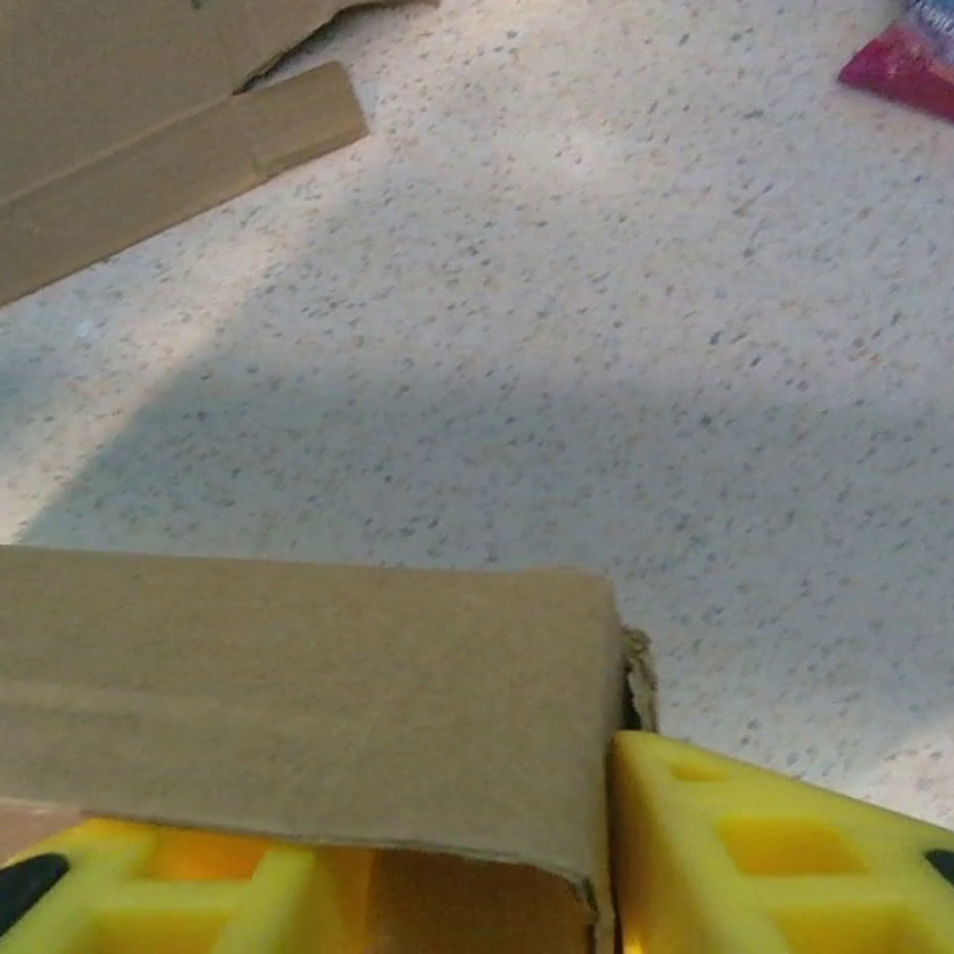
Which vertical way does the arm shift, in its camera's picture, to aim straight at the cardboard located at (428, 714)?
up
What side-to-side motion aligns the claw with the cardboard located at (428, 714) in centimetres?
left 0.7
